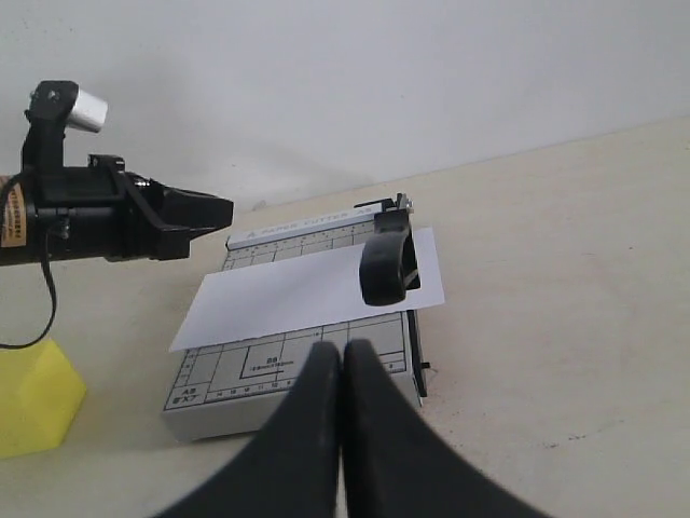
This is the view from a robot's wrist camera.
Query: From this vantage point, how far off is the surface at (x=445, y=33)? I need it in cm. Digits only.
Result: 56.3
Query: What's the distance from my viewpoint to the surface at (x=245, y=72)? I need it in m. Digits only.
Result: 0.595
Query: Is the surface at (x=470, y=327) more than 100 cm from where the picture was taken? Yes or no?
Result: No.
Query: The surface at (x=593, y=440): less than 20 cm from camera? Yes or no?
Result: No.
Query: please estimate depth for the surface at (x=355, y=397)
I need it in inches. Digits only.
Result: 3.6
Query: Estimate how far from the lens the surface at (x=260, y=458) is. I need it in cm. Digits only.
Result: 7.2
